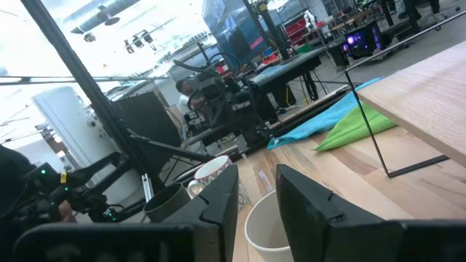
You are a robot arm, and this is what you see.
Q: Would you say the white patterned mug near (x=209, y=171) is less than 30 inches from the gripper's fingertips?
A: yes
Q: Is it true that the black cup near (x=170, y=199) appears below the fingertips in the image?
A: yes
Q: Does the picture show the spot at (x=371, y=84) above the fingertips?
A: yes
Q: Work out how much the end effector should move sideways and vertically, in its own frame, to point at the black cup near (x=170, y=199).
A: left 4.6 inches and down 7.4 inches
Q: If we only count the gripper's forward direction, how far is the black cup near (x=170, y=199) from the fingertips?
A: about 9.2 inches
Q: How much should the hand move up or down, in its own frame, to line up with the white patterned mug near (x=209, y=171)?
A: down 7.4 inches
